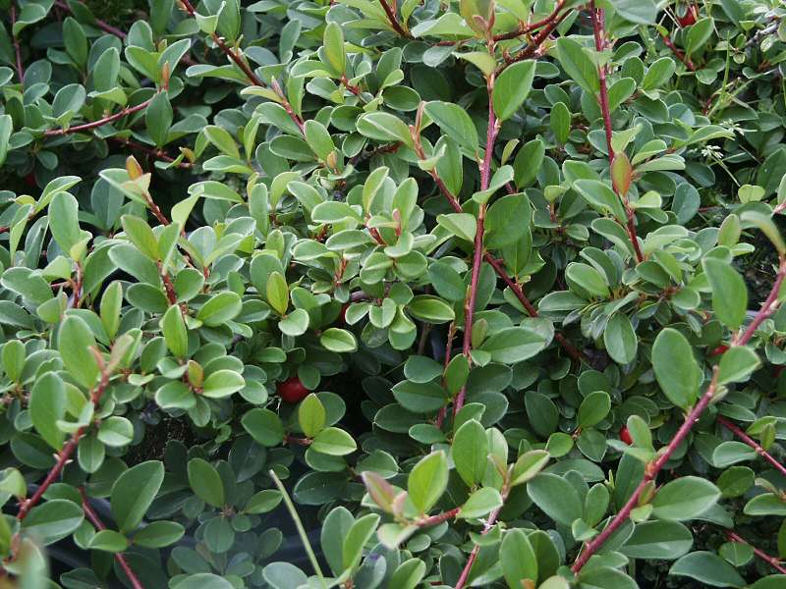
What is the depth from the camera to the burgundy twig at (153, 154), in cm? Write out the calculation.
Edge pixels: (111, 140), (191, 152)
Actual size across the line of sight ≈ 2.9 cm
Size in the image = √((191 − 111)² + (152 − 140)²) = 81 px
Focal length ≈ 1770 px
Distance from the camera = focal length × actual size ÷ size in the image = 1770 × 2.9 ÷ 81 = 63.4 cm
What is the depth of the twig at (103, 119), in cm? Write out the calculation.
Edge pixels: (42, 134), (159, 94)
Actual size across the line of sight ≈ 4.3 cm
Size in the image = √((159 − 42)² + (134 − 94)²) = 124 px
Distance from the camera = focal length × actual size ÷ size in the image = 1770 × 4.3 ÷ 124 = 61.4 cm
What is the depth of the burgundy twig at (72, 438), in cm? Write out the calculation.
Edge pixels: (115, 364), (19, 520)
Actual size across the line of sight ≈ 4.9 cm
Size in the image = √((115 − 19)² + (520 − 364)²) = 183 px
Distance from the camera = focal length × actual size ÷ size in the image = 1770 × 4.9 ÷ 183 = 47.4 cm
